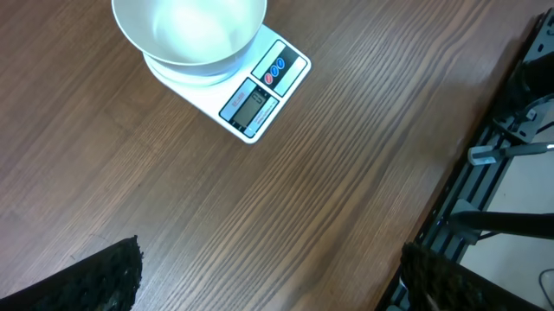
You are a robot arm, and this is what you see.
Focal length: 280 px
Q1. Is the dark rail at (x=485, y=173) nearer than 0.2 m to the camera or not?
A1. No.

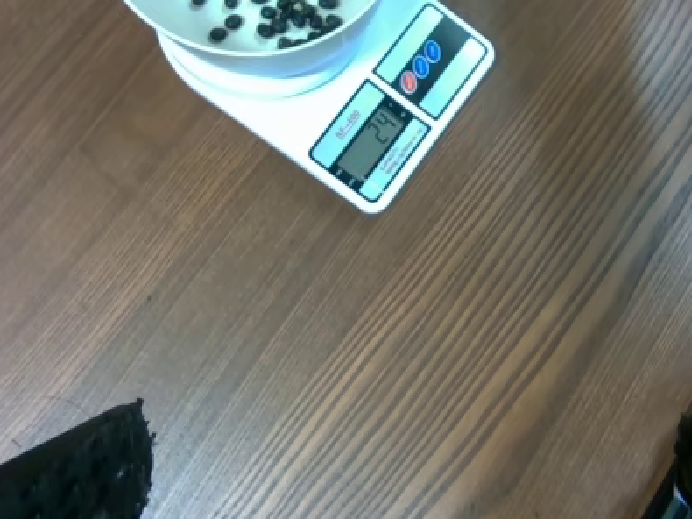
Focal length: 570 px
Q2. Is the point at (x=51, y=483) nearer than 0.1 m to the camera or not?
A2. Yes.

